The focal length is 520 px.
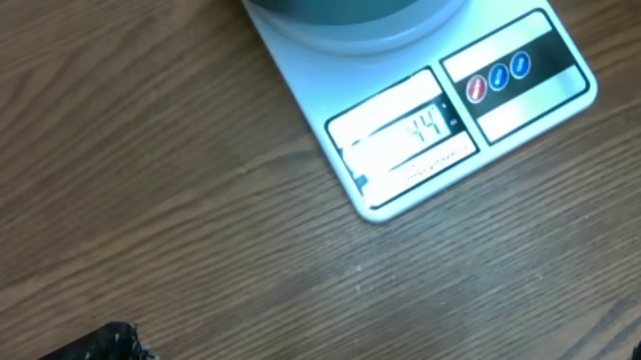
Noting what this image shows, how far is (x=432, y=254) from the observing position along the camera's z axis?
0.911 ft

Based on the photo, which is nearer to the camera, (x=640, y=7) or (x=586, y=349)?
(x=586, y=349)

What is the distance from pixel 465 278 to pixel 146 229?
182mm

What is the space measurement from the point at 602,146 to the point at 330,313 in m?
0.178

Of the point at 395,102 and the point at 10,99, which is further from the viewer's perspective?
the point at 10,99

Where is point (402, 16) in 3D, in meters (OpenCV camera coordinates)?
(0.043, -0.086, 0.265)

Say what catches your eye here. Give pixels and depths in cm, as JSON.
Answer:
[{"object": "scale", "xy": [440, 122], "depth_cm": 27.5}]

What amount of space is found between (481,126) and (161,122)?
0.620 feet

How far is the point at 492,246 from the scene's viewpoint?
0.272 m

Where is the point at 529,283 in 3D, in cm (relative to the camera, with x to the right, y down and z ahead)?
(11.2, 5.6, 26.5)

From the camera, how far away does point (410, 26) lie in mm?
269

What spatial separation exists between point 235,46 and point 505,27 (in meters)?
0.163

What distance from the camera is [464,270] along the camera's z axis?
0.894 ft

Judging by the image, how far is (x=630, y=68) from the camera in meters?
0.281

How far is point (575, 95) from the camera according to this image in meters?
0.268

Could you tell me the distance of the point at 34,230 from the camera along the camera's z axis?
322 mm

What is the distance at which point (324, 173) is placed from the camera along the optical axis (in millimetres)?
299

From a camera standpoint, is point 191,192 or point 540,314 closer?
point 540,314
